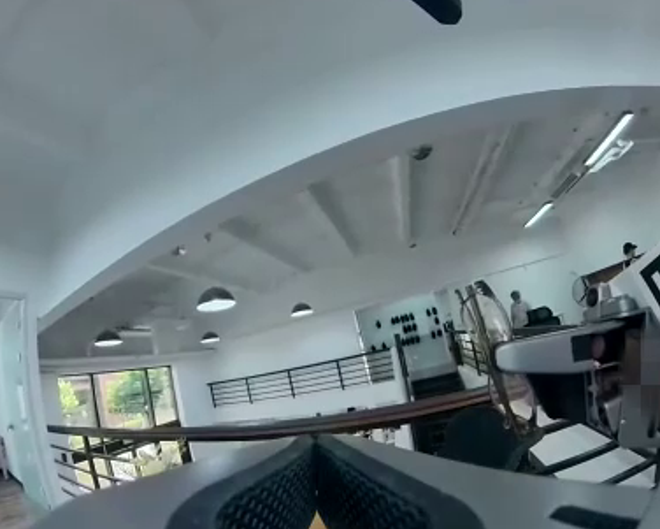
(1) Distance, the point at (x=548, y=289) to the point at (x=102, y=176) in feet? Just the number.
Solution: 29.9
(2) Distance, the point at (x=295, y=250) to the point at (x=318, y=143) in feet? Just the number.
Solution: 16.3
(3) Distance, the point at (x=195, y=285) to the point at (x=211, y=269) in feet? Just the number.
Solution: 2.5
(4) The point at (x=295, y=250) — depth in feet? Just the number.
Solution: 20.2
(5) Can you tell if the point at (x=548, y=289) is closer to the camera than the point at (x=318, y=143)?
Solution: no
